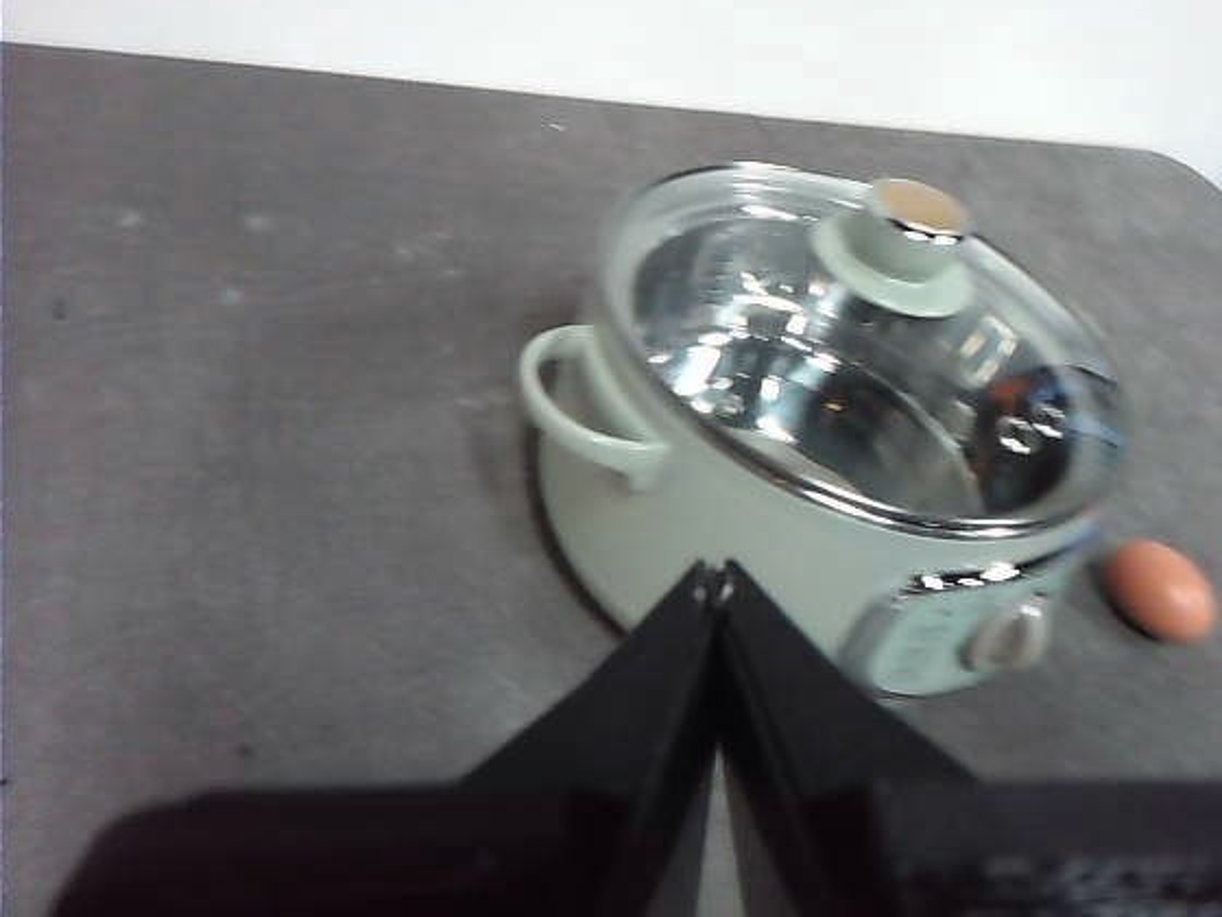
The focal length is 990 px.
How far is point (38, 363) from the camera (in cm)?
45.3
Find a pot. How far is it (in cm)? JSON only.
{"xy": [743, 527], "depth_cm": 34.7}
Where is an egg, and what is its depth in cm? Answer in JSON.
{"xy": [1159, 592], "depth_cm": 51.5}
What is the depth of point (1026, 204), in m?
0.912
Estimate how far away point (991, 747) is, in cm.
44.7
